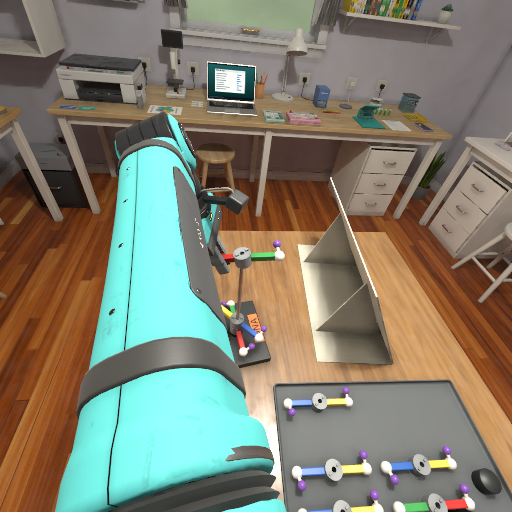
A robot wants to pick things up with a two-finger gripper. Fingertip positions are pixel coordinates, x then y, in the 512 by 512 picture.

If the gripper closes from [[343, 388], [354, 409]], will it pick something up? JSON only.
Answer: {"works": false, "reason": "off_balance"}

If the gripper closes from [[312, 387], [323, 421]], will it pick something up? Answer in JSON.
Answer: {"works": true}

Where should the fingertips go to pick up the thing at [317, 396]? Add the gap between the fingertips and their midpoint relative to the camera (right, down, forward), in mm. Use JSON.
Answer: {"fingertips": [[313, 391], [322, 417]], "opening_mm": 54, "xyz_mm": [133, 318, 602]}

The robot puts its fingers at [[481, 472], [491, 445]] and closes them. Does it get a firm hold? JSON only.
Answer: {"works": false, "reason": "finger_hits_object"}

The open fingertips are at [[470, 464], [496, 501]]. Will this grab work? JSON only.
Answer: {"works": true}

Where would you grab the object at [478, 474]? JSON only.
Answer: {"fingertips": [[472, 463], [495, 503]]}

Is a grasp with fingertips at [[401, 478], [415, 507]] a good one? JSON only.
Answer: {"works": false, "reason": "misses"}

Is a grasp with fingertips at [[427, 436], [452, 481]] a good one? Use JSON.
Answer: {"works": false, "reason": "off_balance"}

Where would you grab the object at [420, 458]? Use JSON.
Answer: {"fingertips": [[408, 449], [424, 484]]}

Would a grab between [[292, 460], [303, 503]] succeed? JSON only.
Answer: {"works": false, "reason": "off_balance"}

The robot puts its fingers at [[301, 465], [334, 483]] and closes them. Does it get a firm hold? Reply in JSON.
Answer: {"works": false, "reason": "finger_hits_object"}

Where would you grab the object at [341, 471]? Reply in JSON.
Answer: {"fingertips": [[326, 454], [336, 490]]}

